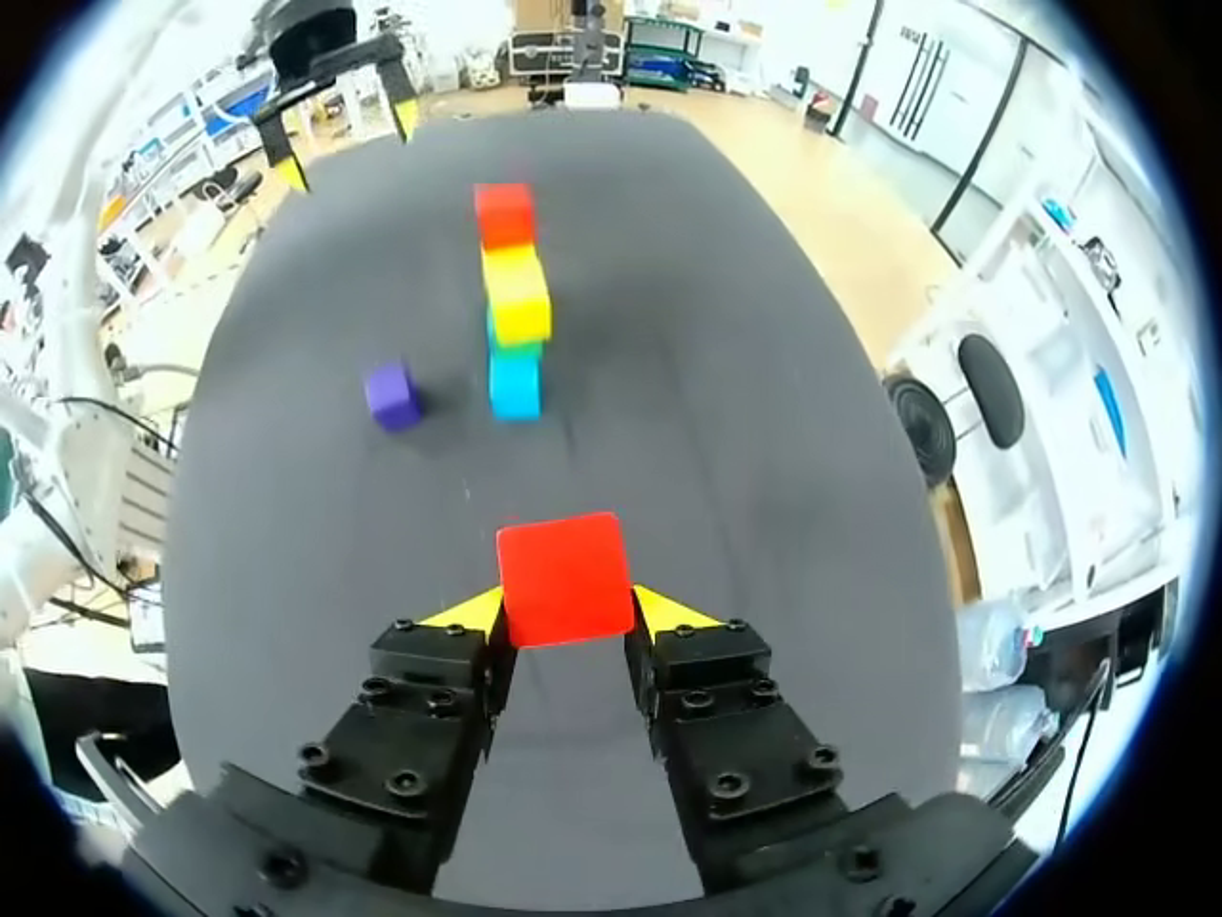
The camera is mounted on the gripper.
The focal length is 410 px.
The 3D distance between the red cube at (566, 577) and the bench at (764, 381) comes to 256 mm.
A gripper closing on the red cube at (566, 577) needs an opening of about 32 mm.
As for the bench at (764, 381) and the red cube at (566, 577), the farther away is the bench.
